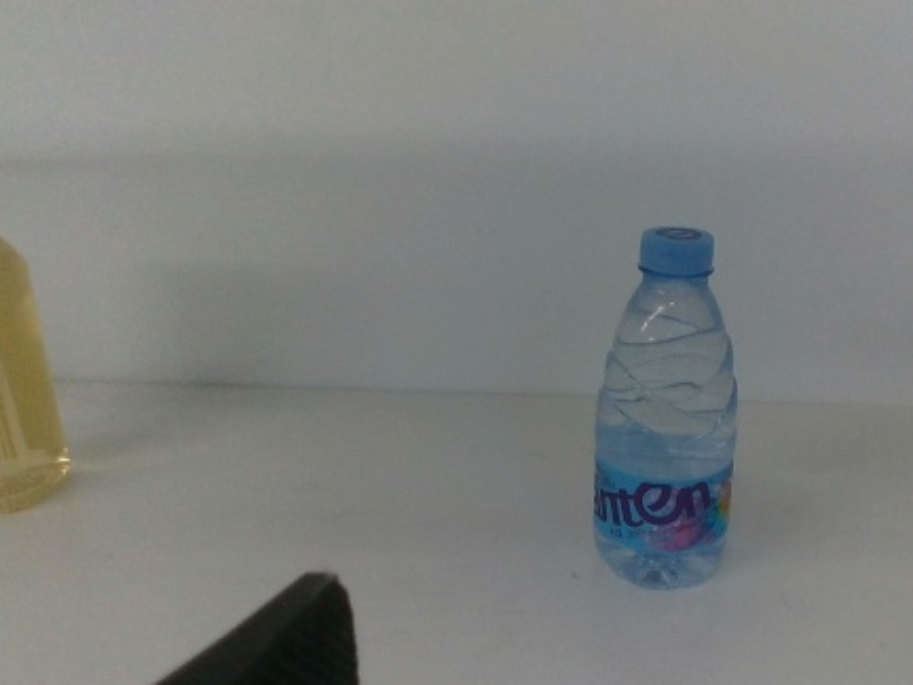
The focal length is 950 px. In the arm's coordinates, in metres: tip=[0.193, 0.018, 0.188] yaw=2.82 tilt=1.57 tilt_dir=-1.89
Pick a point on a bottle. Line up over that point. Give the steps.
Bottle: pixel (666, 394)
Going straight down, the gripper lands: below the image
Offset right in the image ~ 0.026 m
Offset up in the image ~ 0.299 m
Image right, in the arm's axes = (cos(yaw), sin(yaw)) = (cos(2.82), sin(2.82)) = (-0.949, 0.316)
Image up, in the arm's axes = (-sin(yaw), cos(yaw)) = (-0.316, -0.949)
Move = offset right * image right + offset up * image up = 0.026 * (-0.949, 0.316) + 0.299 * (-0.316, -0.949) = (-0.119, -0.276) m
Goal = tip + move = (0.193, 0.018) + (-0.119, -0.276) = (0.074, -0.258) m
Length of the move = sqrt((-0.119)**2 + (-0.276)**2) = 0.301 m
Lined up already (within 0.02 m)? 0.301 >= 0.02, so no
